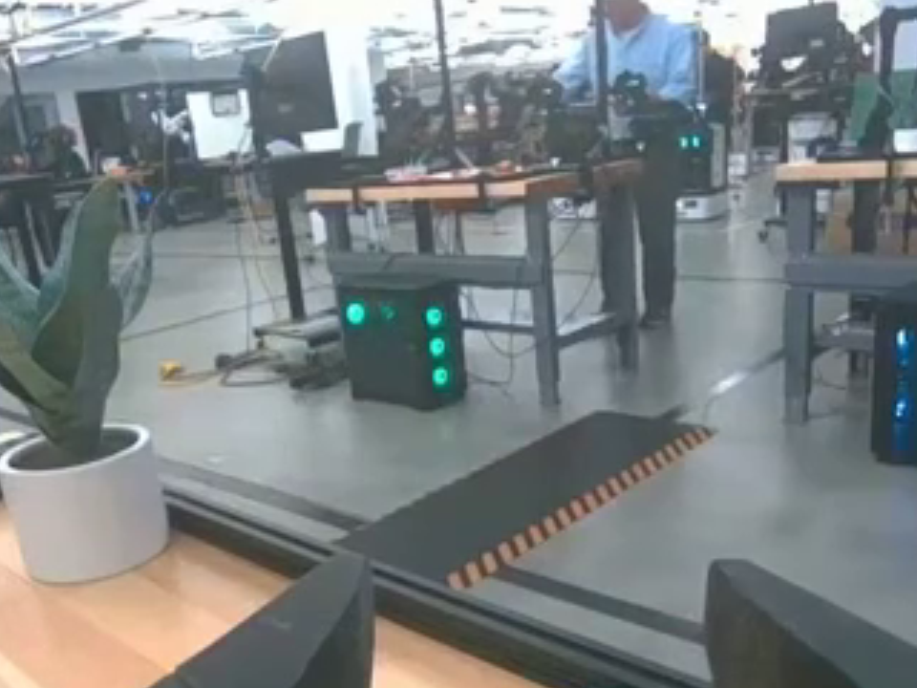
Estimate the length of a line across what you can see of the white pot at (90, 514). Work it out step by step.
True size ≈ 9.0 cm
Edge pixels: (14, 520), (162, 487)
Size in pixels = sqrt((162 - 14)^2 + (520 - 487)^2) = 152 px
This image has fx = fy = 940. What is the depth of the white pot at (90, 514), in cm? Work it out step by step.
Distance from the camera = focal length * true size / size in pixels = 940 * 9.0 / 152 = 55.7 cm
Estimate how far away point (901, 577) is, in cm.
220.3
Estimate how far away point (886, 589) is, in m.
2.167
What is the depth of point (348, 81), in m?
4.580
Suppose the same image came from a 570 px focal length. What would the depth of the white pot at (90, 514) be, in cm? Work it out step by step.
Distance from the camera = focal length * true size / size in pixels = 570 * 9.0 / 152 = 33.8 cm
